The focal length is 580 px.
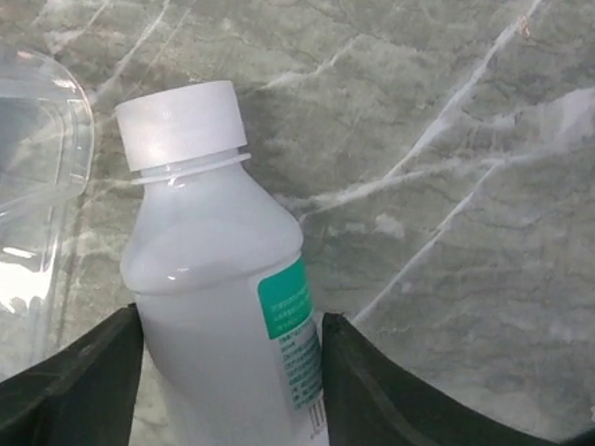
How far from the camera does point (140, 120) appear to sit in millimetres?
126

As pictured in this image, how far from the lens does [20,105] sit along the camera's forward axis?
0.163 metres

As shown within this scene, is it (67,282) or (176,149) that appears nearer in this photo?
(176,149)

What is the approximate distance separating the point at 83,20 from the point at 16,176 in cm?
4.9

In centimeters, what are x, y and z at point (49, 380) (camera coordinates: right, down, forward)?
(-4.1, 2.6, 9.1)

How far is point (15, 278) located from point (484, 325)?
0.142 m

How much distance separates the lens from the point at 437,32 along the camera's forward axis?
0.157 m

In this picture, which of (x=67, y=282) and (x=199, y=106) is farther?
(x=67, y=282)

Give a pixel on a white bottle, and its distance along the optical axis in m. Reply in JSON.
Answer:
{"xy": [223, 335], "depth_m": 0.127}

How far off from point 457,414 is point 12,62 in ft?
0.486

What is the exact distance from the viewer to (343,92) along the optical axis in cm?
16.0

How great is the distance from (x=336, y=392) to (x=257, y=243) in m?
0.035

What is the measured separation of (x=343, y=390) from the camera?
0.108 m

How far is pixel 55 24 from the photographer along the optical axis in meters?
0.159

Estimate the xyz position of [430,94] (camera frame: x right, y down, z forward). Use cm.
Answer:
(3.5, -3.4, 16.0)

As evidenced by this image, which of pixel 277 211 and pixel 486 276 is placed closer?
pixel 277 211

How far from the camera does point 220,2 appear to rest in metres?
0.157

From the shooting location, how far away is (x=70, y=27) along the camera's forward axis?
0.521 ft
